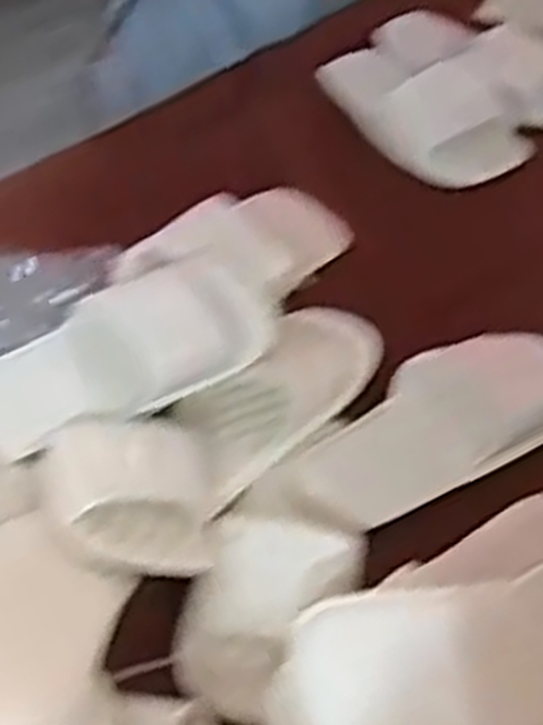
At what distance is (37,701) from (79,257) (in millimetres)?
423

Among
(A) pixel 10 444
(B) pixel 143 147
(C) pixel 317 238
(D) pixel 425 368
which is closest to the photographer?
(A) pixel 10 444

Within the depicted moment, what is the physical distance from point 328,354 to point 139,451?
0.168 m

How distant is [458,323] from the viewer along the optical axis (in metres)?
0.838

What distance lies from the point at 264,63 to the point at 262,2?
59 mm

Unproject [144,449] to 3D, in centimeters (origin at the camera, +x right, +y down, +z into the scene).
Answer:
(-8.3, 5.7, 74.1)

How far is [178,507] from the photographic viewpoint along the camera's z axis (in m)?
0.719

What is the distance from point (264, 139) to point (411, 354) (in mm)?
343

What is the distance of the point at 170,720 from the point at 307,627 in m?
0.095

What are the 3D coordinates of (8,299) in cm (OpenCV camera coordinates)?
(-19.3, -4.6, 82.7)

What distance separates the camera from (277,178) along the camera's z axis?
1.049 meters

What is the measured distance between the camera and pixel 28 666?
60.5cm

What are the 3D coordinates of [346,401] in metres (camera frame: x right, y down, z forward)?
(0.053, 0.028, 0.811)

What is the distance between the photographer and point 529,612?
0.585 metres

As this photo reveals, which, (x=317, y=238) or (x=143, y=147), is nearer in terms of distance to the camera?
(x=317, y=238)

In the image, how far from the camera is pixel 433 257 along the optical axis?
83.4cm

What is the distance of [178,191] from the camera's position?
1057 mm

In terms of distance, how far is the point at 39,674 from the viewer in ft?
1.980

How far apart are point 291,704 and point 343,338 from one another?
12.16 inches

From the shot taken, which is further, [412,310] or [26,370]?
[412,310]

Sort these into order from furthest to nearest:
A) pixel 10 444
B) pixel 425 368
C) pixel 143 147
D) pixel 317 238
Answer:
pixel 143 147, pixel 317 238, pixel 425 368, pixel 10 444

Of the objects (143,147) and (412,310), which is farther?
(143,147)

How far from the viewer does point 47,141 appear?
2212 mm
